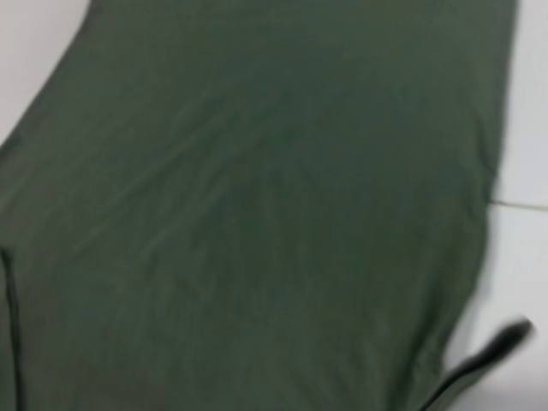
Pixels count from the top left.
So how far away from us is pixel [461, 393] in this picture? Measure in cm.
30 cm
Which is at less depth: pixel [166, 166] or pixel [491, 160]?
Pixel [491, 160]
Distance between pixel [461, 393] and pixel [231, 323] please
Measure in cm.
16 cm
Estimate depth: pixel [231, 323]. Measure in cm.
37 cm
